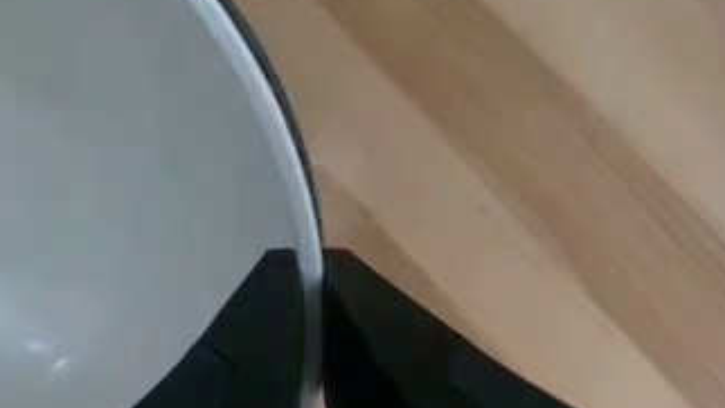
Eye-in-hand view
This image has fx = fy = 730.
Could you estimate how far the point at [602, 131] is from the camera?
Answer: approx. 6.9 inches
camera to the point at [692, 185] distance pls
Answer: approx. 7.1 inches
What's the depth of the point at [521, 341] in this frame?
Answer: approx. 7.6 inches
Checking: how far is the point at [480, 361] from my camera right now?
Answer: approx. 2.9 inches
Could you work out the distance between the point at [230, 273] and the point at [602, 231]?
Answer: approx. 4.0 inches
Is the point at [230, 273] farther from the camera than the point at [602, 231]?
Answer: no
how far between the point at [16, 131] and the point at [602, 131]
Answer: approx. 5.0 inches
